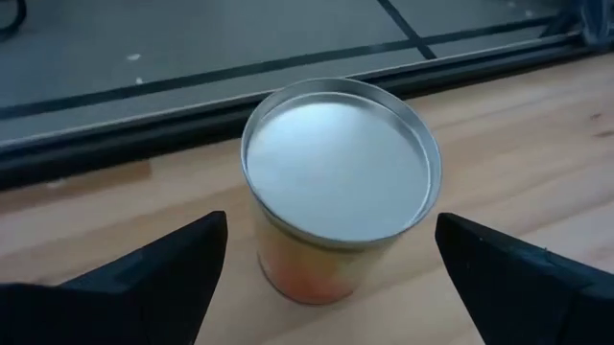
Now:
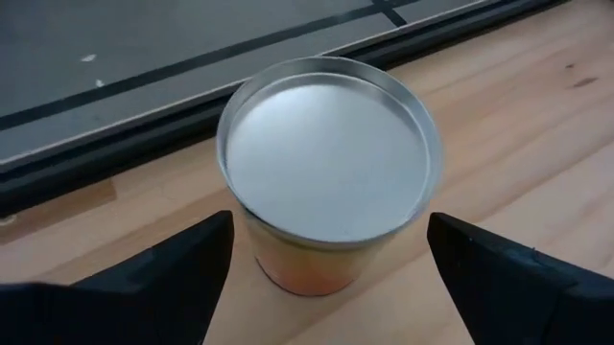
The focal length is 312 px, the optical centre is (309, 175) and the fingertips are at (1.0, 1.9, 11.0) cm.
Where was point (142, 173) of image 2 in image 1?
[177, 159]
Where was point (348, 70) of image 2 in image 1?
[367, 94]
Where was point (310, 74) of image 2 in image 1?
[332, 93]
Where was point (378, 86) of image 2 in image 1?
[392, 111]
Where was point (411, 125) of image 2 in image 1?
[416, 146]
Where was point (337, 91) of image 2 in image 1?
[355, 111]
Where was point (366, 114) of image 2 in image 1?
[377, 134]
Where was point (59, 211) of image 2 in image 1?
[102, 181]
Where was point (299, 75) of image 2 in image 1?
[323, 92]
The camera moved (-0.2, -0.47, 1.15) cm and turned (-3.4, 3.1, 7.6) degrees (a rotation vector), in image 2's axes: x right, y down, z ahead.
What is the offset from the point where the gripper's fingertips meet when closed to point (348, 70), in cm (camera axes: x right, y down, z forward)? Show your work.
Match in image 1: (367, 94)
Lens distortion: small
With the camera's turn undone = (367, 94) rotated by (3.4, -3.1, -7.6) degrees = (338, 69)
Shift in x = 338 − 348 = -10 px
Pixels from centre = 338 − 309 = 29 px
Depth = (focal length × move right − pixels from centre × move ahead) ÷ shift = (312 × (-0.2) − 29 × 1.15) ÷ (-10) = (-62.4 − 33.35) ÷ (-10) = -95.75 ÷ (-10) = 9.6 cm
Right of the camera = (x − centre x) × depth ÷ focal length = (348 − 309) × 9.6 ÷ 312 = 1.2 cm
Down from the camera = (y − centre y) × depth ÷ focal length = (70 − 175) × 9.6 ÷ 312 = -3.2 cm
From the fingertips = (right, down, depth) − fingertips = (1.2, -3.2, 9.6) − (1.0, 1.9, 11.0) = (0.2, -5.1, -1.4) cm
Between the fingers? no
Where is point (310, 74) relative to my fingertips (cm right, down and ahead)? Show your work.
Match in image 1: (332, 93)
Lens distortion: small
With the camera's turn undone = (332, 93) rotated by (3.4, -3.1, -7.6) degrees = (303, 72)
Shift in x = 303 − 310 = -7 px, too small to triangulate
Depth by eye ≈ 9.6 cm
Right of the camera = (x − centre x) × depth ÷ focal length = (310 − 309) × 9.6 ÷ 312 = 0.0 cm
Down from the camera = (y − centre y) × depth ÷ focal length = (74 − 175) × 9.6 ÷ 312 = -3.1 cm
From the fingertips = (right, down, depth) − fingertips = (0.0, -3.1, 9.6) − (1.0, 1.9, 11.0) = (-1.0, -5.0, -1.4) cm
Between the fingers? no
